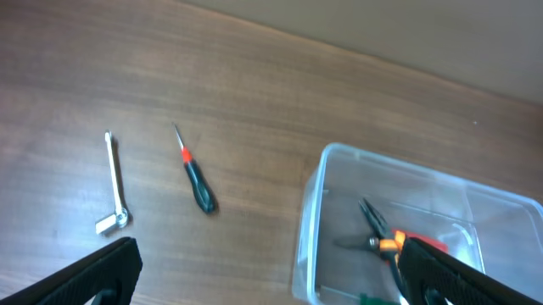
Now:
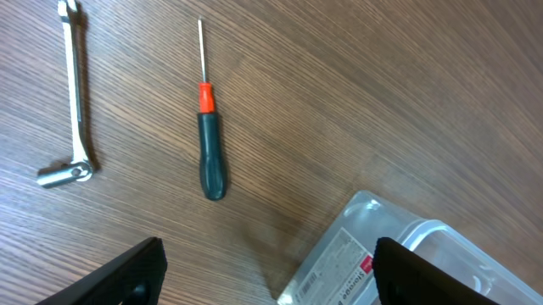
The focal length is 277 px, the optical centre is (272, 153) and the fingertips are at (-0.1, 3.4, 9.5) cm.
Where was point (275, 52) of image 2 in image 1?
[218, 127]
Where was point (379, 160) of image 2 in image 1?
[311, 162]
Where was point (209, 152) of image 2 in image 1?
[195, 178]
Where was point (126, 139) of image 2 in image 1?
[146, 194]
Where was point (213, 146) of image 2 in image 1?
[198, 176]
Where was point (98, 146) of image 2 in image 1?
[130, 202]
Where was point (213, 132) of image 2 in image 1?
[196, 170]
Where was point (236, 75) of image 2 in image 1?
[200, 144]
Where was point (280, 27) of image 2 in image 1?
[215, 115]
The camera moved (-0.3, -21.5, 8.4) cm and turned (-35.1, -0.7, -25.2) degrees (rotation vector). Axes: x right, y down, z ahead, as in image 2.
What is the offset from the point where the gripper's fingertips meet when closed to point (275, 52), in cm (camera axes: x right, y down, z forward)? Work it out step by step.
Same point in image 1: (218, 127)
Lens distortion: small
Corrected for the turn = (218, 127) rotated by (35.1, 0.7, 25.2) degrees = (272, -107)
Parallax in y = -107 - 52 = -159 px
Pixels from centre = -107 - 153 = -260 px
Depth = (focal length · move down - pixels from centre · move ahead) / parallax = (277 · (-21.5) - (-260) · 8.4) / (-159) = (-5955.5 - (-2184)) / (-159) = -3771.5 / (-159) = 23.7 cm
Right of the camera = (x - centre x) · depth / focal length = (275 - 272) · 23.7 / 277 = 0.3 cm
Down from the camera = (y - centre y) · depth / focal length = (52 - 153) · 23.7 / 277 = -8.6 cm
From the fingertips = (right, down, depth) - fingertips = (0.3, -8.6, 23.7) - (-0.1, 3.4, 9.5) = (0.4, -12.0, 14.2) cm
Between the fingers? no
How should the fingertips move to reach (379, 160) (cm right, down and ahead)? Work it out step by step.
Same point in image 1: (311, 162)
Lens distortion: small
Corrected for the turn = (311, 162) rotated by (35.1, 0.7, 25.2) degrees = (354, 0)
Parallax in y = 0 - 160 = -160 px
Pixels from centre = 0 - 153 = -153 px
Depth = (focal length · move down - pixels from centre · move ahead) / parallax = (277 · (-21.5) - (-153) · 8.4) / (-160) = (-5955.5 - (-1285.2)) / (-160) = -4670.3 / (-160) = 29.2 cm
Right of the camera = (x - centre x) · depth / focal length = (379 - 272) · 29.2 / 277 = 11.3 cm
Down from the camera = (y - centre y) · depth / focal length = (160 - 153) · 29.2 / 277 = 0.7 cm
From the fingertips = (right, down, depth) - fingertips = (11.3, 0.7, 29.2) - (-0.1, 3.4, 9.5) = (11.4, -2.7, 19.7) cm
Between the fingers? no
